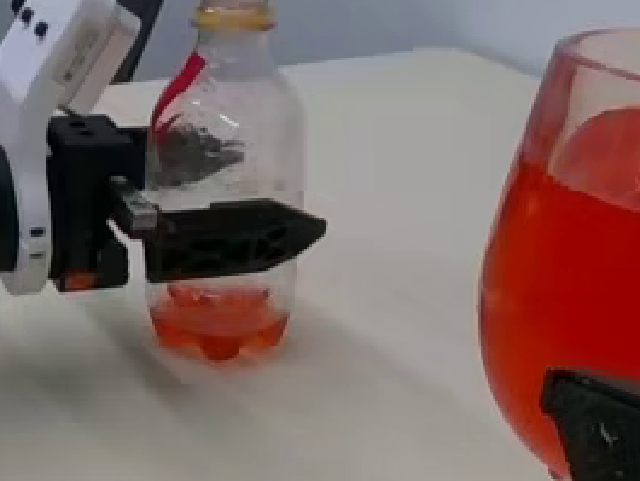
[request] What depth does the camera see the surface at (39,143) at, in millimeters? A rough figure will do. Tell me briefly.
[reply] The estimated depth of the surface at (39,143) from the camera is 337 millimetres.
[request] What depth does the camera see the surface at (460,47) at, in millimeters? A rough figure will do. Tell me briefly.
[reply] The estimated depth of the surface at (460,47) from the camera is 963 millimetres.
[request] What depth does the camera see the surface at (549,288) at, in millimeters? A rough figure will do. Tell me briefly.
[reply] The estimated depth of the surface at (549,288) from the camera is 207 millimetres.
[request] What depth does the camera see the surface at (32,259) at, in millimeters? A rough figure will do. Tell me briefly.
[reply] The estimated depth of the surface at (32,259) from the camera is 345 millimetres.
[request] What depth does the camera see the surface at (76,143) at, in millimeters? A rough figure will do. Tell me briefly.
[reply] The estimated depth of the surface at (76,143) from the camera is 346 millimetres.
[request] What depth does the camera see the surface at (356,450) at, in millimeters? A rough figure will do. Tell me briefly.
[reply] The estimated depth of the surface at (356,450) from the camera is 369 millimetres.
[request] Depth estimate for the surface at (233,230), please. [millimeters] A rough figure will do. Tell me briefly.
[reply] The estimated depth of the surface at (233,230) from the camera is 366 millimetres.
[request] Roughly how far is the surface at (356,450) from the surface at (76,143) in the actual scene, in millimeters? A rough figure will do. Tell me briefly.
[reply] Straight-line distance, the surface at (356,450) to the surface at (76,143): 158 millimetres.
